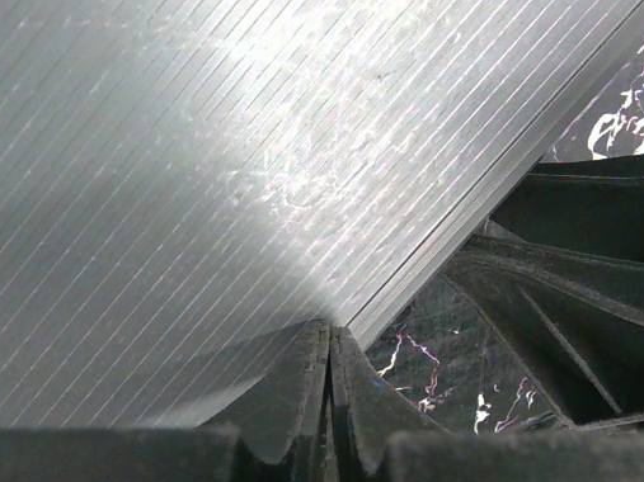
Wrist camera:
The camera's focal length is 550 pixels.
Depth to the spot at pixel 24,462, please. (in cm) Reply in plain English. The z-distance from the camera to the spot at pixel 24,462 is 3.2 cm.
Distance from the spot at pixel 329,250 to the dark rectangular hard case at 125,149? (in cm) Reply in plain English. distance from the dark rectangular hard case at 125,149 to the spot at pixel 329,250 is roughly 5.3 cm
In this picture, how far from the camera is the dark rectangular hard case at 125,149? (in cm) Reply in plain English. Measured from the camera, the dark rectangular hard case at 125,149 is 10.9 cm away.
How far is the spot at pixel 192,13 from me, looking through this camera? (in cm) Reply in plain English. The distance between the camera and the spot at pixel 192,13 comes out to 10.4 cm.
Please estimate how far the spot at pixel 192,13 lies from the spot at pixel 361,247. (in cm) Reply in plain English. The straight-line distance between the spot at pixel 192,13 and the spot at pixel 361,247 is 6.6 cm.
How far into the scene is the spot at pixel 582,275, counting from the camera? (in cm) Reply in plain English. From where the picture was taken, the spot at pixel 582,275 is about 14.3 cm away.
Can you tell how far the spot at pixel 163,360 is from the camera? (in cm) Reply in plain English. The spot at pixel 163,360 lies at roughly 13.2 cm from the camera.
Say how far the spot at pixel 163,360 is from the spot at pixel 540,24. (in cm) Reply in plain English. Taking depth into account, the spot at pixel 163,360 and the spot at pixel 540,24 are 12.1 cm apart.
